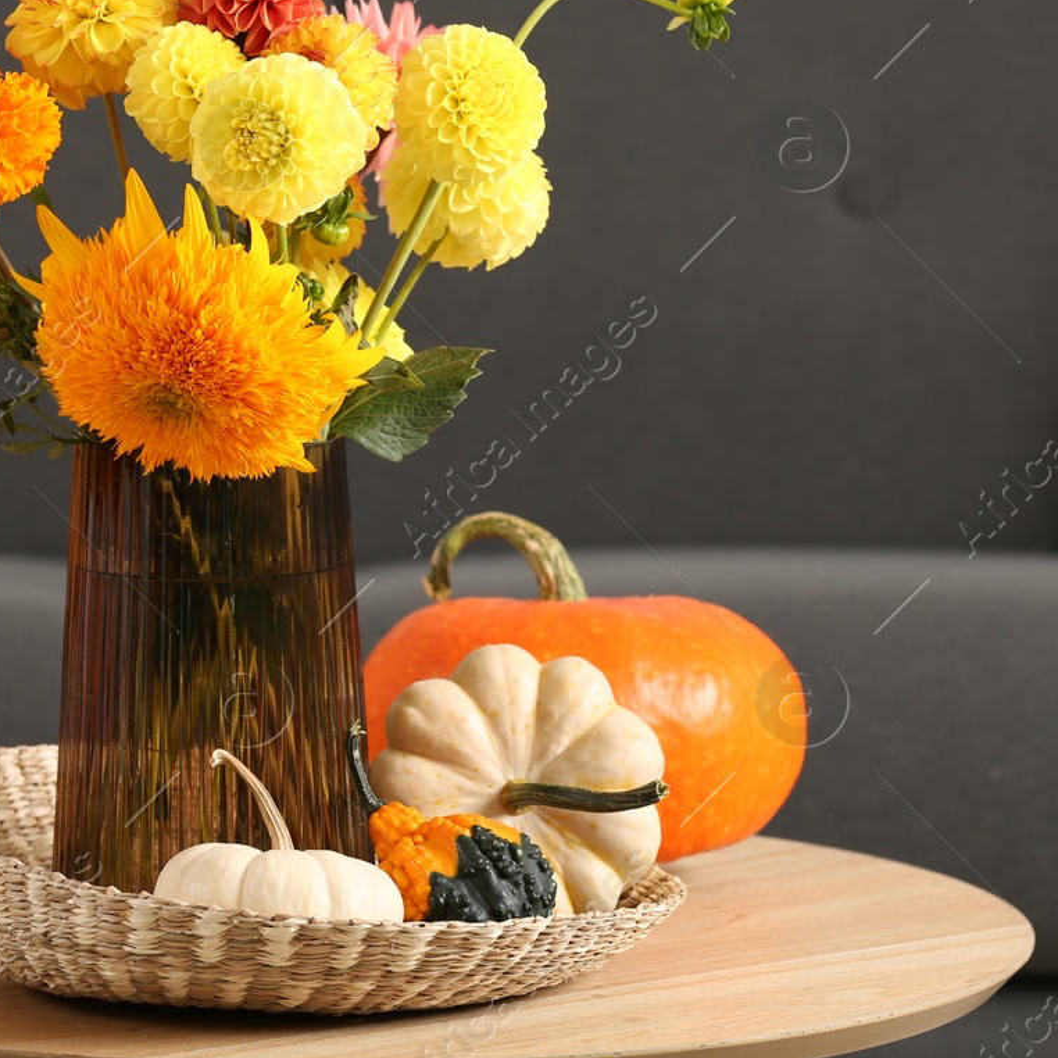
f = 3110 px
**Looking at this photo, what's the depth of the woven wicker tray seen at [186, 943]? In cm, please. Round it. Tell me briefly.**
Roughly 109 centimeters.

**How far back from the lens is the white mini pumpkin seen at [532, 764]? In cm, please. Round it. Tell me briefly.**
I'd say 127 centimeters.

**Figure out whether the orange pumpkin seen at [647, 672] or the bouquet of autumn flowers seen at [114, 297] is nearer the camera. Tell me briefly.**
The bouquet of autumn flowers is nearer.

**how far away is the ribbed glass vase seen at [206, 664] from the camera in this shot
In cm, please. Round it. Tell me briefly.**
Estimated at 119 centimeters.

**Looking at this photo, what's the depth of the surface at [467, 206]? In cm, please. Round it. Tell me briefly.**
That's 121 centimeters.

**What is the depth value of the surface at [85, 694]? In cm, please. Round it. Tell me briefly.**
Roughly 121 centimeters from the viewpoint.

